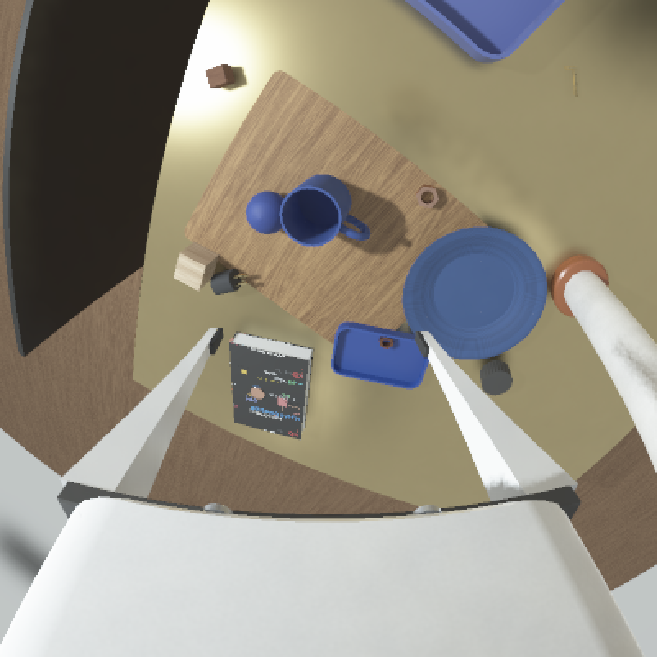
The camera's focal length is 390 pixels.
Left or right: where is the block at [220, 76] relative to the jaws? Left.
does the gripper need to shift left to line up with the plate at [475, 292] No.
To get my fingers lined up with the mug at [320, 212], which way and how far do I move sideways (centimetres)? 0.2 centimeters right.
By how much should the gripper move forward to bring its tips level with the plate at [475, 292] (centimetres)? 34.1 centimeters.
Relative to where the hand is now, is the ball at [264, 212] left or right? Left.
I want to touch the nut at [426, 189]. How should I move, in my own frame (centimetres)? 13.3 centimeters right / 3.8 centimeters up / 32.8 centimeters forward.
